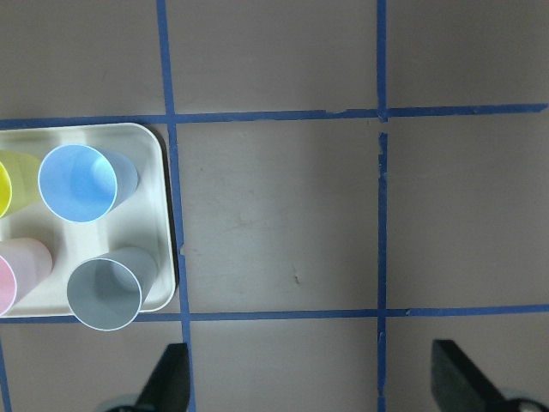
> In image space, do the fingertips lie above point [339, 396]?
Yes.
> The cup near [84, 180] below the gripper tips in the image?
No.
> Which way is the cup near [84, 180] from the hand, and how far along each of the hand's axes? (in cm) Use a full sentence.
The hand-frame displacement from the fingertips to the cup near [84, 180] is 22.9 cm left, 5.5 cm up and 29.0 cm forward.
